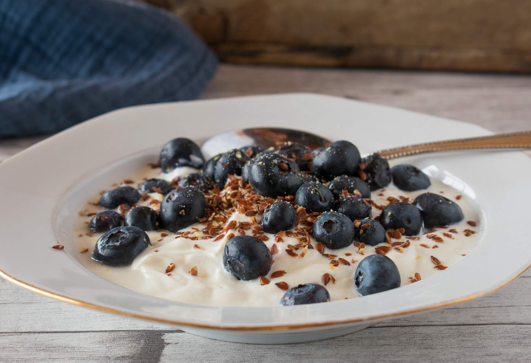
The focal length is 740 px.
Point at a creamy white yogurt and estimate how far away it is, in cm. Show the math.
Pixel: (294, 269)
Opposite edges: (87, 266), (476, 240)
Apparent span = sqrt((476 - 87)**2 + (266 - 240)**2) = 390 px
Physical span ~ 11.5 cm
Distance = focal length * physical span / apparent span = 740 * 11.5 / 390 = 21.8 cm
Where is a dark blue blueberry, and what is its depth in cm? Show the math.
Pixel: (120, 245)
Opposite edges: (92, 256), (147, 235)
Apparent span = sqrt((147 - 92)**2 + (256 - 235)**2) = 59 px
Physical span ~ 1.8 cm
Distance = focal length * physical span / apparent span = 740 * 1.8 / 59 = 22.6 cm
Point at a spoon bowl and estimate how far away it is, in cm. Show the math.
Pixel: (259, 139)
Opposite edges: (203, 143), (328, 140)
Apparent span = sqrt((328 - 203)**2 + (143 - 140)**2) = 125 px
Physical span ~ 5.2 cm
Distance = focal length * physical span / apparent span = 740 * 5.2 / 125 = 30.8 cm
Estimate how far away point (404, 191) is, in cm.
26.8
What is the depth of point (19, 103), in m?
0.336
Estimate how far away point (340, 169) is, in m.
0.253
